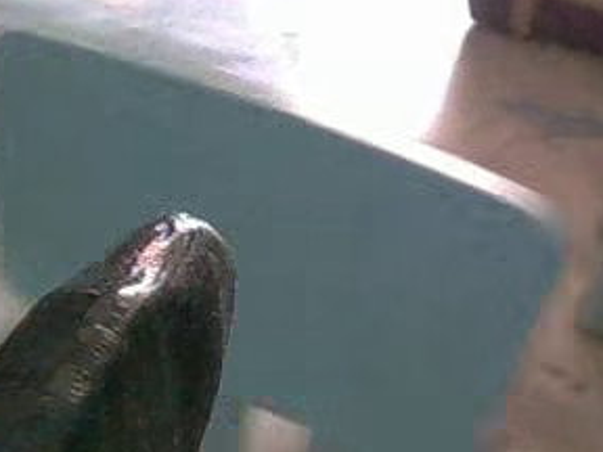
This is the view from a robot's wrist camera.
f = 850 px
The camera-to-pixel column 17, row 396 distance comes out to 6.7 centimeters.
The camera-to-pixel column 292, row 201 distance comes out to 47.2 centimeters.
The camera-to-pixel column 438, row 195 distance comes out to 42.9 centimeters.
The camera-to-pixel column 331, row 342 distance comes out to 49.1 centimeters.
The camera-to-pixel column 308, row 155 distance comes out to 45.8 centimeters.
